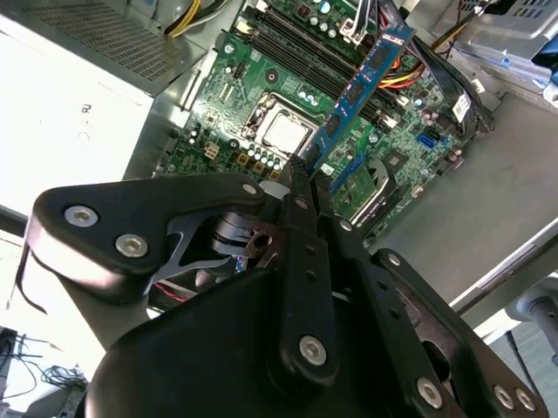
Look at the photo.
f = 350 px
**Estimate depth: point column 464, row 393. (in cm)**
8.3 cm.

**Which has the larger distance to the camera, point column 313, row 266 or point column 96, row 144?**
Point column 96, row 144.

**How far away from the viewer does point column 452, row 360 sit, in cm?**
9.1 cm.

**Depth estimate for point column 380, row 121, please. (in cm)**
31.0 cm.

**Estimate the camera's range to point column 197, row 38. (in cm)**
29.9 cm.

